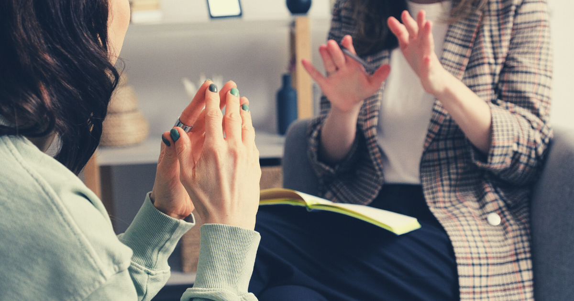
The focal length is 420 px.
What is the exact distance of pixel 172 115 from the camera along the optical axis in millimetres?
1927

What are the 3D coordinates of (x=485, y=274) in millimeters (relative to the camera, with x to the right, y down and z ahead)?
(357, 224, 754)

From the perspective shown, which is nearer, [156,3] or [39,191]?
[39,191]

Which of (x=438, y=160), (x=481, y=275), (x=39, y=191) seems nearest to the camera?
(x=39, y=191)

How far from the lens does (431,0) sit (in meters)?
1.05

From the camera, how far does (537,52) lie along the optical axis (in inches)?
35.0

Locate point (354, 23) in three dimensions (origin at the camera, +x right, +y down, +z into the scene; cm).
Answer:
(18, -34, 112)

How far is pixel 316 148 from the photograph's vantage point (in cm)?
105

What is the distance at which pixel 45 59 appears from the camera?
1.36 ft

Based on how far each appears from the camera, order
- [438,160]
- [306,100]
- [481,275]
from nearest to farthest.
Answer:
[481,275] → [438,160] → [306,100]

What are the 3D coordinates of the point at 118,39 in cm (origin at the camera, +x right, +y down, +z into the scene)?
(-22, -15, 55)

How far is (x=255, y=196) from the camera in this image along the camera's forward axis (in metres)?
0.51

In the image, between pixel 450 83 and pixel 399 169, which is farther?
pixel 399 169

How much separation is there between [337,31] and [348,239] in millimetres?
604

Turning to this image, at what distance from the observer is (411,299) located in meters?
0.73

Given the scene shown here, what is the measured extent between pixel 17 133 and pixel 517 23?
968 millimetres

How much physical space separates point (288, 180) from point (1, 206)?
0.80 m

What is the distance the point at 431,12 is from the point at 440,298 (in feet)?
2.23

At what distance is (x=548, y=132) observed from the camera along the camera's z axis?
2.92 feet

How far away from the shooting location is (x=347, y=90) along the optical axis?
3.17 ft

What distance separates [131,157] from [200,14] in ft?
2.43

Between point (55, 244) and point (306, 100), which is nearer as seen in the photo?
point (55, 244)

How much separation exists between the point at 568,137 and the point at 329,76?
50cm
